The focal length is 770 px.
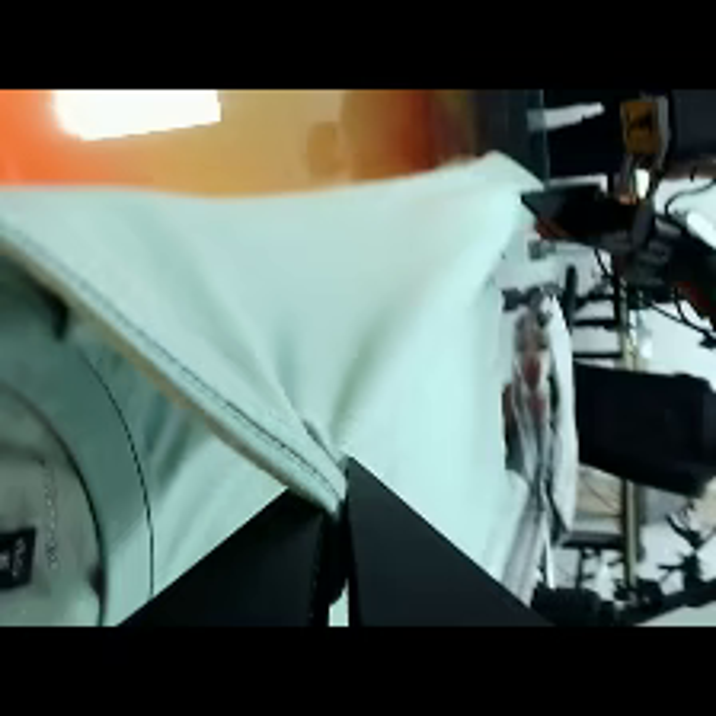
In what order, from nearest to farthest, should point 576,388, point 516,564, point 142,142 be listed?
point 142,142 → point 516,564 → point 576,388

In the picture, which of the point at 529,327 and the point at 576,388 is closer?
the point at 529,327

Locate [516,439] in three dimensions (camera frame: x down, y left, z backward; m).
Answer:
(0.083, -0.217, -0.913)

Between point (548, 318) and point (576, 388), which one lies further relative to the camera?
point (576, 388)

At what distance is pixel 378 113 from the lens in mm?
550

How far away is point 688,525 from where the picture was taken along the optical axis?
10.847ft

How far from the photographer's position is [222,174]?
390mm

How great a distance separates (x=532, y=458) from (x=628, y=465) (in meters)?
1.26

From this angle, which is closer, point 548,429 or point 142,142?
point 142,142

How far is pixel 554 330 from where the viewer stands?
1.00 meters

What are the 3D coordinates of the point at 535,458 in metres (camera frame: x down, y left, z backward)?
(0.115, -0.262, -0.997)

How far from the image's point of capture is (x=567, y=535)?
1.08m

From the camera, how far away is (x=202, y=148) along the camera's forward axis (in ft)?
1.23

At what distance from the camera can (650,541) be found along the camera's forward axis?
3.32m

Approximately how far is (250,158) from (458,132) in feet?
1.08

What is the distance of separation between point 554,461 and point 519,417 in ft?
0.50

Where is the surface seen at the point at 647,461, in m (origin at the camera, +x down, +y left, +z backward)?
(0.246, -0.839, -2.053)

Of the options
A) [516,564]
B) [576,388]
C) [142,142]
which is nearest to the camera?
[142,142]

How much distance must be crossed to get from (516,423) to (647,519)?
251.8 cm

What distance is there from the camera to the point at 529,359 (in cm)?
95.0

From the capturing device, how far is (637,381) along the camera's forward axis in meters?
1.96

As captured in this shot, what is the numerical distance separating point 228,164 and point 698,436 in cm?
186.1

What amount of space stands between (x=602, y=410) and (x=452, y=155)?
4.969 ft
